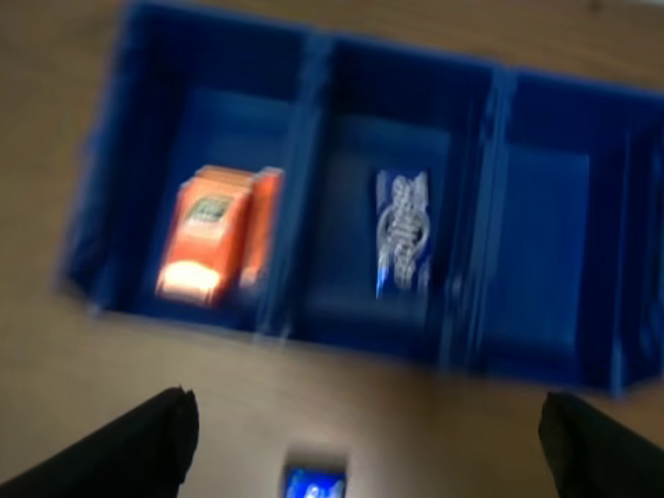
1. How far is the point at <177, 360> from where the picture was taken?
294 mm
2. Next: depth of the point at <585, 47> minus depth of the point at <653, 473>.
266 mm
3. What's the z-distance of the point at <133, 53> from the camera?
241 mm
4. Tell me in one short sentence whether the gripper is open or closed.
The gripper is open.
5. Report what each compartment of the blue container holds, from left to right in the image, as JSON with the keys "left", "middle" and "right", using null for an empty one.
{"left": "orange packets", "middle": "blue and silver packet", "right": null}
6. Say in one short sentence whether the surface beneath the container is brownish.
Yes, the surface beneath the container is brownish.
